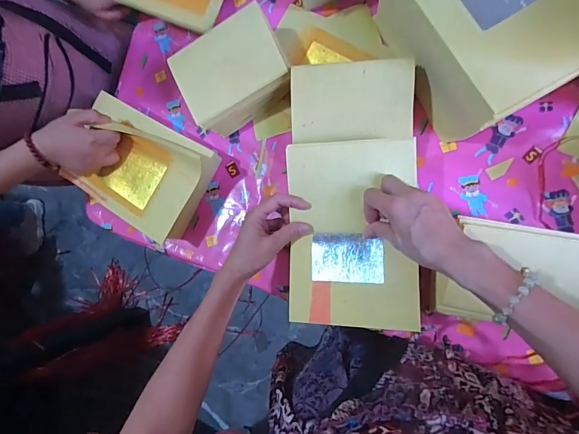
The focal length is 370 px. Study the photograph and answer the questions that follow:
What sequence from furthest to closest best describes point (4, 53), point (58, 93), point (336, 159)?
point (58, 93)
point (4, 53)
point (336, 159)

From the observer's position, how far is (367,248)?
0.49 meters

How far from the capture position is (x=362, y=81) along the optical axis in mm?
503

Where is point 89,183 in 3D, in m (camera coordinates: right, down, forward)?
(-0.335, -0.056, 0.595)

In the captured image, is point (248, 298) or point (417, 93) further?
point (248, 298)

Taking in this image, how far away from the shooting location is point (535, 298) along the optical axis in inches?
13.27

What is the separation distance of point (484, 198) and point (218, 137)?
42.5cm

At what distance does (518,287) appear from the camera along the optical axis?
342 mm

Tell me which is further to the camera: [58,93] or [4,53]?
[58,93]

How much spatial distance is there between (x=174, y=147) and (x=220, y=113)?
0.285 feet

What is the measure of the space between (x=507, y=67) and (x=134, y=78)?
0.58 metres

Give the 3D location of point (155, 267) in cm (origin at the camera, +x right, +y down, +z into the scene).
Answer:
(-54.6, 20.4, 147.3)

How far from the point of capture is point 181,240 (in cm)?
63.1

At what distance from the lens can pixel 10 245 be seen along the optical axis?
1.46 metres

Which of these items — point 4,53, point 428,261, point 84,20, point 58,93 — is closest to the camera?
point 428,261

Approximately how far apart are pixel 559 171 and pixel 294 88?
0.39m

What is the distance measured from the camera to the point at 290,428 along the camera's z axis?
1.357 feet

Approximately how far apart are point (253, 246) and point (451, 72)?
325mm

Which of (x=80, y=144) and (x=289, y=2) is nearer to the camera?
(x=80, y=144)

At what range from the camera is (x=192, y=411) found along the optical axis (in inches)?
15.13

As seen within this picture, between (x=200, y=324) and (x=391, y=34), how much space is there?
49.6 centimetres

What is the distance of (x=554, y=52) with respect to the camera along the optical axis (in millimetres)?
419

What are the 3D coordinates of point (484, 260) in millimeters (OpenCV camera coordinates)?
(183, 41, 364)
